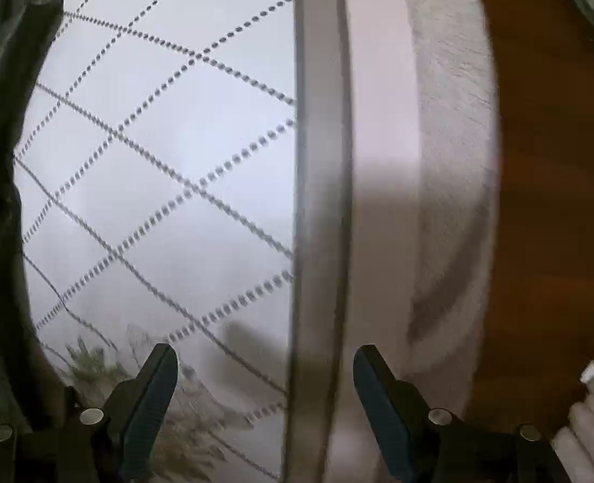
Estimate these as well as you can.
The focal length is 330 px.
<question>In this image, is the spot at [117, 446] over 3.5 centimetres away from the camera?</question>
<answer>yes</answer>
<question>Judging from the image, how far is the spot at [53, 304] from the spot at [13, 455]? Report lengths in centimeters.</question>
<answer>13.5 centimetres</answer>
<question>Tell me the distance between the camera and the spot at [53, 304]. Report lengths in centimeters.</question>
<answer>15.4 centimetres</answer>
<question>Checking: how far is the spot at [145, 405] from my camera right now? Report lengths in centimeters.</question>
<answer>7.7 centimetres</answer>
